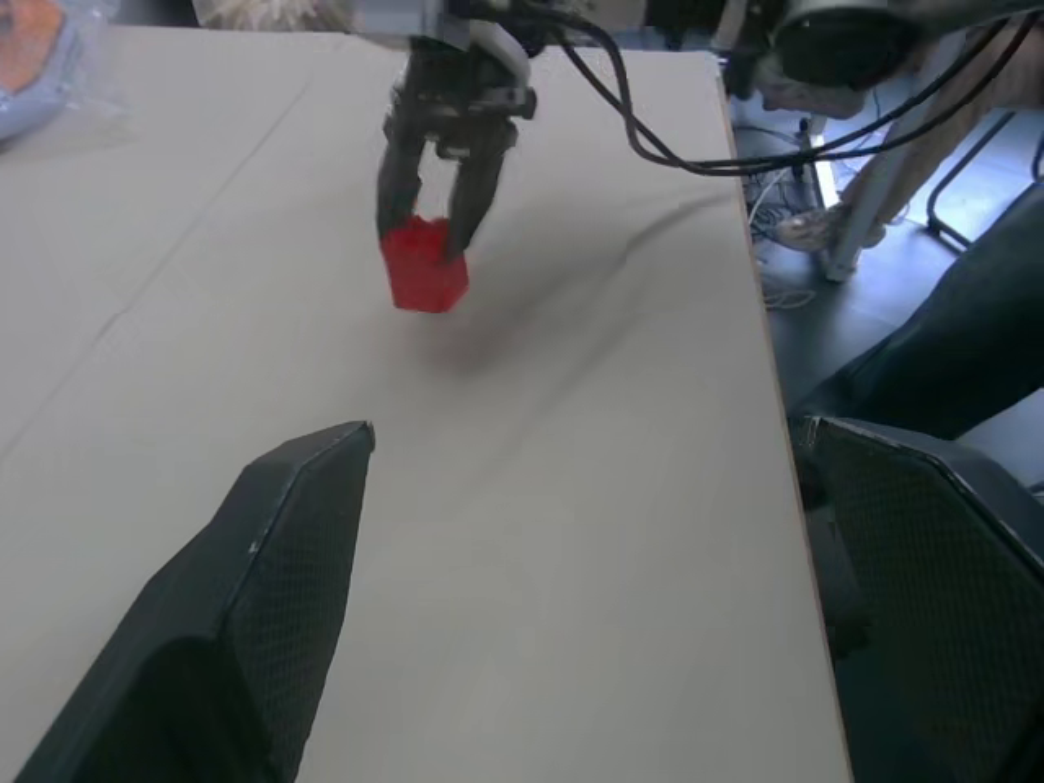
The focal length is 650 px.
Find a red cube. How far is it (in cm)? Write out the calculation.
Pixel: (426, 266)
Opposite edges: (413, 216), (437, 312)
Apparent span = √((437 - 413)² + (312 - 216)²) = 99 px
True span ≈ 5.2 cm
Distance from the camera = focal length × true span / apparent span = 650 × 5.2 / 99 = 34.1 cm
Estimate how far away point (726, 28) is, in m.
0.308
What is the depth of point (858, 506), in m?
0.090
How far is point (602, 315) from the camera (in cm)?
36.6
